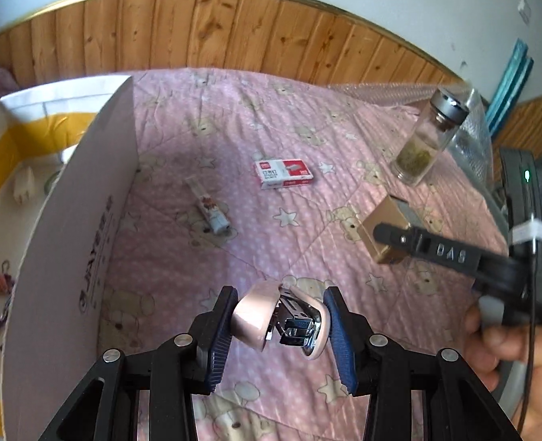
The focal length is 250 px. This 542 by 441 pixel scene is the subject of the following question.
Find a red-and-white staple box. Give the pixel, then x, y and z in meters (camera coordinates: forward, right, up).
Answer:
(284, 172), at (0.307, 0.017, 0.060)

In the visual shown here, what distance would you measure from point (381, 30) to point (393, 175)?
0.417 metres

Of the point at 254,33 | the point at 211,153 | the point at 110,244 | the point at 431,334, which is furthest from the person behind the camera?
the point at 254,33

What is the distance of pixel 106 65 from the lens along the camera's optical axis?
41.3cm

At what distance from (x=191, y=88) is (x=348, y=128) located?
325 mm

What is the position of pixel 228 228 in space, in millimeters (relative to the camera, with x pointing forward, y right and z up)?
(255, -44, -8)

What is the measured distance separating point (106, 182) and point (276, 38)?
1.670ft

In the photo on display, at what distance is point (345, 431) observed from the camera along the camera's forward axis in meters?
0.151

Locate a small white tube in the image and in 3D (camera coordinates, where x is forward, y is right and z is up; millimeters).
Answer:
(212, 211), at (252, -61, 9)

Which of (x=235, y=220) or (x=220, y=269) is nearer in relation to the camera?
(x=220, y=269)

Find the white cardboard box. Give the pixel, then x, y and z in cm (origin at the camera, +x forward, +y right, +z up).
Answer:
(81, 218), at (13.3, -13.0, 0.2)

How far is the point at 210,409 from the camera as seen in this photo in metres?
0.147

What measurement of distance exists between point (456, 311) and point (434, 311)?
50mm

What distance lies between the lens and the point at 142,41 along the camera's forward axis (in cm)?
40.0

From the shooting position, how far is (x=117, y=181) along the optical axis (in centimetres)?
20.5

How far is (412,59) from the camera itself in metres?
0.515

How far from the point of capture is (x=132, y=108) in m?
0.214

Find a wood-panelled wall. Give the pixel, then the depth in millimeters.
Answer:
(221,30), 429 millimeters

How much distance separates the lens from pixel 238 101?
0.423 meters

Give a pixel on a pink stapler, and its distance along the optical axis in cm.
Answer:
[277, 323], 10.6 cm

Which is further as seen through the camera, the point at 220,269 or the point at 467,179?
the point at 467,179

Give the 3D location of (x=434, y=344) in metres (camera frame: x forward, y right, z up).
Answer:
(0.220, 0.193, -0.146)
